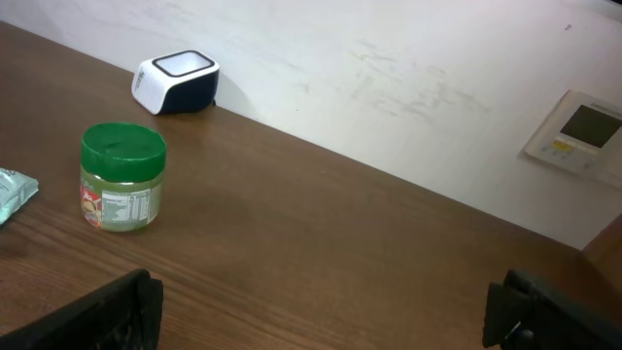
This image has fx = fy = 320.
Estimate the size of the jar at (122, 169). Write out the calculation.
Physical span ≈ 10.0 cm
Opposite edges: (120, 231), (124, 123)
Apparent span = sqrt((124 - 120)^2 + (231 - 123)^2) = 108 px
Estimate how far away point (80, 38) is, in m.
0.612
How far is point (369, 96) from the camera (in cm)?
58.4
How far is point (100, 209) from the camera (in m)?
0.275
